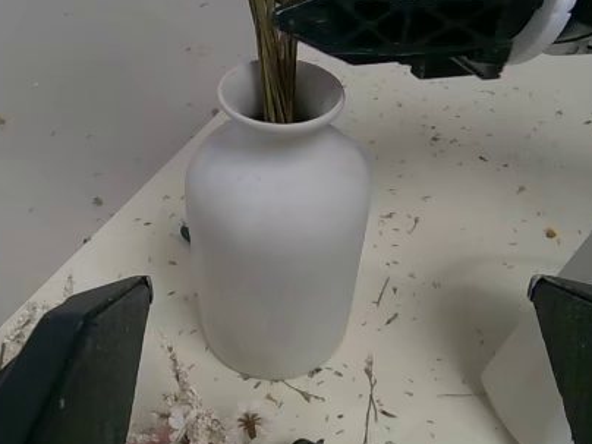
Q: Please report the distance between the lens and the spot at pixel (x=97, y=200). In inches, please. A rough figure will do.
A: 14 inches
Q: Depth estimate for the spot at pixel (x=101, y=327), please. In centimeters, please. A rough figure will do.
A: 8 centimeters
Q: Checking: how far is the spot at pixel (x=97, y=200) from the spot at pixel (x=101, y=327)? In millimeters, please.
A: 296 millimeters
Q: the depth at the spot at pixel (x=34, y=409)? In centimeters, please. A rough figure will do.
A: 6 centimeters
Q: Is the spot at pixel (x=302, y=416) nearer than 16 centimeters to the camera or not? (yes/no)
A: no
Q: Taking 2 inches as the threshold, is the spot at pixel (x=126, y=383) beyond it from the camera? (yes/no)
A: yes
